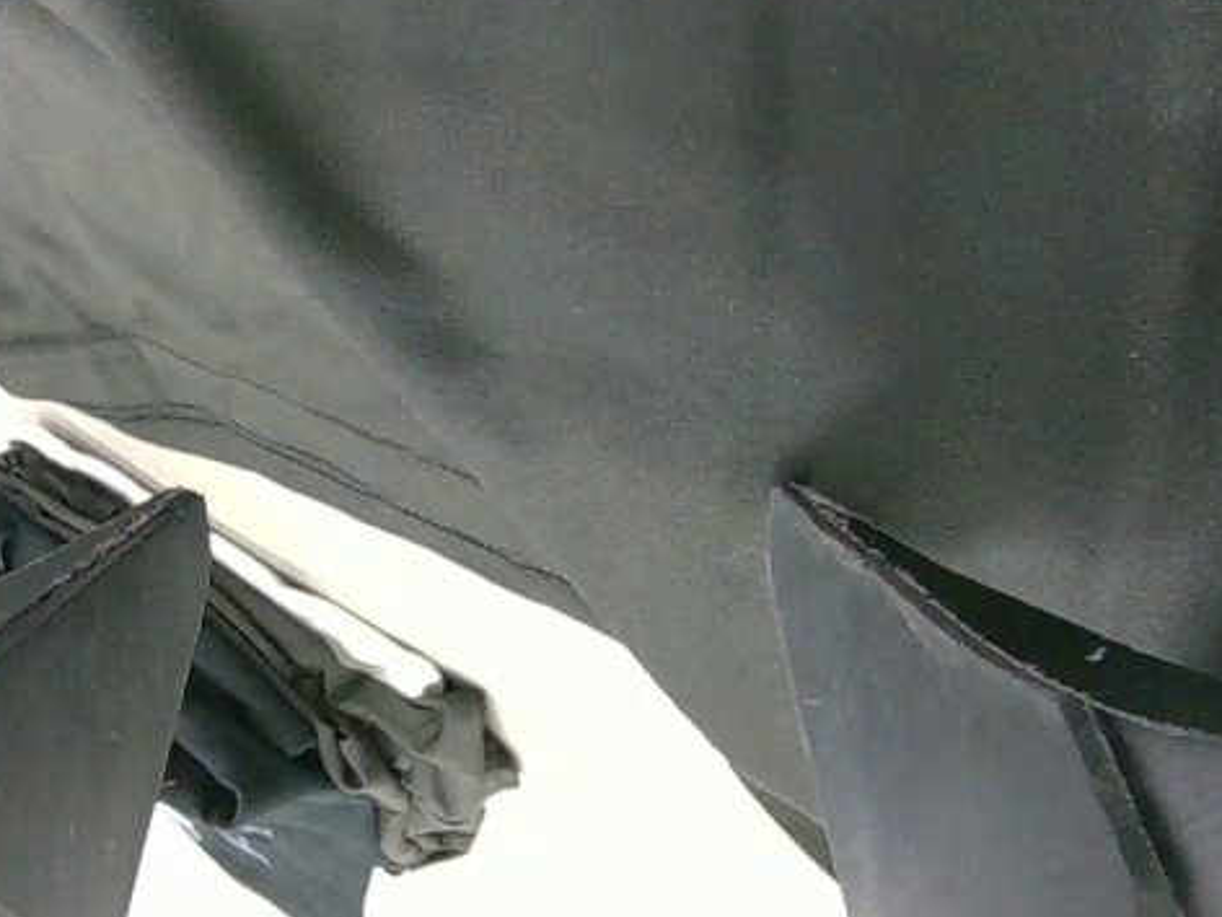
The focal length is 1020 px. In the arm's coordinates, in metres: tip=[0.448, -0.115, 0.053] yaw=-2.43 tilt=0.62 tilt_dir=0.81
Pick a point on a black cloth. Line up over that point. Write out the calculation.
Black cloth: pixel (519, 169)
Going straight down, the gripper lands at: (548, 428)
Offset right in the image ≈ -0.011 m
Offset up in the image ≈ 0.042 m
Image right, in the arm's axes = (cos(yaw), sin(yaw)) = (cos(-2.43), sin(-2.43)) = (-0.757, -0.653)
Image up, in the arm's axes = (-sin(yaw), cos(yaw)) = (0.653, -0.757)
Move = offset right × image right + offset up × image up = -0.011 × (-0.757, -0.653) + 0.042 × (0.653, -0.757) = (0.036, -0.025) m
Target = tip + move = (0.448, -0.115) + (0.036, -0.025) = (0.484, -0.140) m
Distance to move = √(0.036² + (-0.025)²) = 0.044 m
Lined up before moving (within 0.02 m)? 0.044 ≥ 0.02, so no
